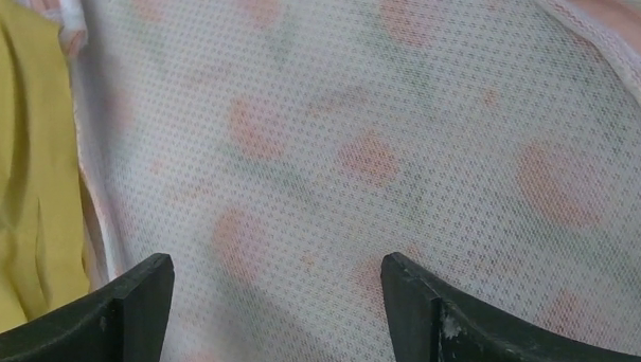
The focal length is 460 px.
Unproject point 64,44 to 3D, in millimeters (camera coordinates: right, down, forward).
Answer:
(-102, -54, 177)

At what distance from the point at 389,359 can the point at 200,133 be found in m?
0.109

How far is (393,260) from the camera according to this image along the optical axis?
141mm

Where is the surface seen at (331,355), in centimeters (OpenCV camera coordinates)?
(0.3, 5.9, 15.2)

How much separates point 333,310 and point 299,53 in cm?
9.5

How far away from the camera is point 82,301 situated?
9.6cm

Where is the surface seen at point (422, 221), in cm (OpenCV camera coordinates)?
(3.3, 1.4, 15.3)

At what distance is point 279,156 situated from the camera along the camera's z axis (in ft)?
0.556

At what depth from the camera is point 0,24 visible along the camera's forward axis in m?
0.173

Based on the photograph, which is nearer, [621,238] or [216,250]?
[621,238]

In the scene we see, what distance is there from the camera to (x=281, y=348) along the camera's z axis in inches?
6.20

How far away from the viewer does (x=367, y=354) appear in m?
0.149

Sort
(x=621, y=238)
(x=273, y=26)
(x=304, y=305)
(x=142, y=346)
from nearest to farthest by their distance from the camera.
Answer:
(x=142, y=346) < (x=621, y=238) < (x=304, y=305) < (x=273, y=26)

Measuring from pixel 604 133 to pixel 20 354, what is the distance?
0.513ft

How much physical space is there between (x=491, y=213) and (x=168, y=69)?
0.137 m

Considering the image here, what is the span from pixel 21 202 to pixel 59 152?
0.025 m

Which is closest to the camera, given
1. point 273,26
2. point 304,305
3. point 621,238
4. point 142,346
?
point 142,346

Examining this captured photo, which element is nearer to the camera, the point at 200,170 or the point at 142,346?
the point at 142,346

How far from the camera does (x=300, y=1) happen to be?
7.00 inches

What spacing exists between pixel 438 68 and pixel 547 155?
1.75 inches

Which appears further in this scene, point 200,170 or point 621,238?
point 200,170

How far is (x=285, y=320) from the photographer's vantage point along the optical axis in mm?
159

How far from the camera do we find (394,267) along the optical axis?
0.137m
